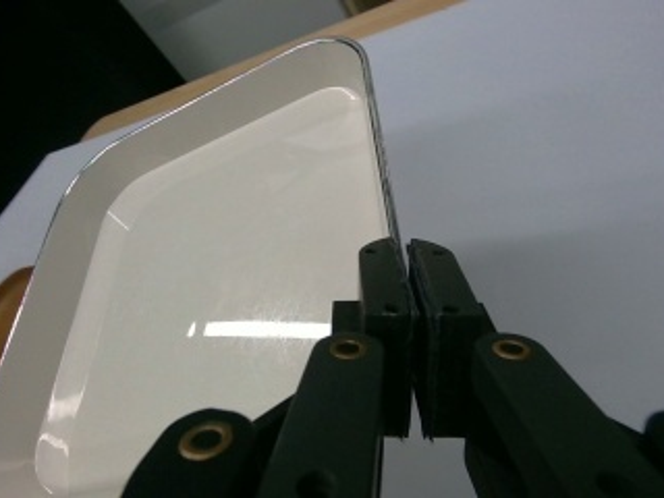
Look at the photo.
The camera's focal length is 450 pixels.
Work out how far the spot at (596,185) is from the spot at (225,264).
A: 0.279 meters B: 0.168 meters C: 0.462 meters
B

Work out how far the spot at (316,169) is from the spot at (345,357).
A: 0.063 meters B: 0.119 meters
B

Work out how far the spot at (486,206) is from the spot at (262,160).
A: 0.073 meters B: 0.113 meters
B

What's the difference between how far the spot at (262,160) is and how far the spot at (345,357) is from the camera?
A: 0.186 meters B: 0.273 meters C: 0.126 meters
C

Which one is less deep in the scene, the spot at (225,264) or the spot at (326,391)?
A: the spot at (326,391) B: the spot at (225,264)
A

what is distance of the spot at (316,169) to the camera
A: 0.533 meters B: 0.177 meters C: 0.307 meters D: 0.926 meters
B

Depth to the spot at (596,185), please.
A: 0.042 meters B: 0.019 meters C: 0.199 meters D: 0.091 meters
C

How far does the spot at (486,206) lie from the point of view of this shot?
A: 0.755 meters B: 0.225 meters C: 0.412 meters D: 0.123 meters
B

